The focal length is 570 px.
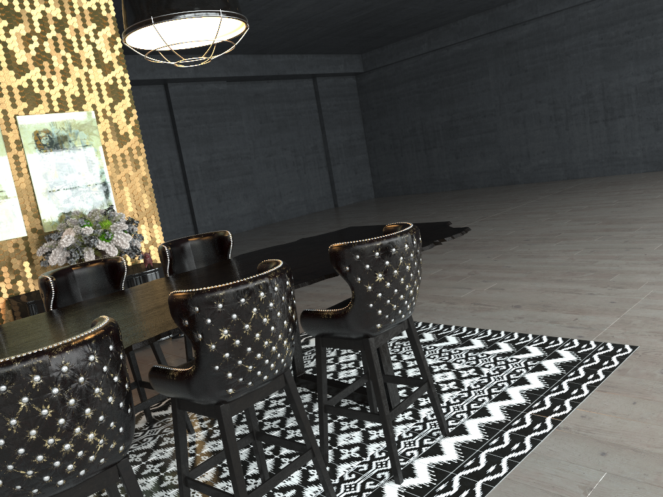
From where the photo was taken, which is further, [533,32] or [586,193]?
[533,32]

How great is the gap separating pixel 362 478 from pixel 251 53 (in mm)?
13154

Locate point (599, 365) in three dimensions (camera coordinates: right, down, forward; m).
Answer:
(1.56, 0.72, 3.35)

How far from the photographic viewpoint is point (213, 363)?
196 cm

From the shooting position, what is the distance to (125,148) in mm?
5895

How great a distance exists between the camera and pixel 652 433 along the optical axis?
2.58 meters

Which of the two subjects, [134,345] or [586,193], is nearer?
[134,345]

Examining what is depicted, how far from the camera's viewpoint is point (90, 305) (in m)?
2.96

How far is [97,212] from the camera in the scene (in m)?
5.18

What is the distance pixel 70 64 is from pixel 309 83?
11623 mm

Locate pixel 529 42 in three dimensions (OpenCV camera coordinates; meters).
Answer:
(4.70, -4.75, 13.60)

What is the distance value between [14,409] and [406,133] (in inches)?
631

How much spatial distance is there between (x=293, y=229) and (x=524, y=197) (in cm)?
510

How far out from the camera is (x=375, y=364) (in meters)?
2.50

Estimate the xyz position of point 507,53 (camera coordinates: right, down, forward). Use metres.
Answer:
(4.31, -4.64, 14.06)

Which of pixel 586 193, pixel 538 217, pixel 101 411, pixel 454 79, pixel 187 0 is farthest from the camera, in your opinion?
pixel 454 79

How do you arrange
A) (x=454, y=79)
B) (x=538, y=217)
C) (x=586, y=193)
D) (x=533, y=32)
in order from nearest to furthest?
(x=538, y=217)
(x=586, y=193)
(x=533, y=32)
(x=454, y=79)

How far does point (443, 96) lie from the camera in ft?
51.2

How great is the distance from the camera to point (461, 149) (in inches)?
613

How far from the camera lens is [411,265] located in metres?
2.48

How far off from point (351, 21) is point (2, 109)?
9044 millimetres

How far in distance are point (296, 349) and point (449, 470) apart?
4.87ft

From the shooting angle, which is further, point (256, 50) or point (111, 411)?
point (256, 50)
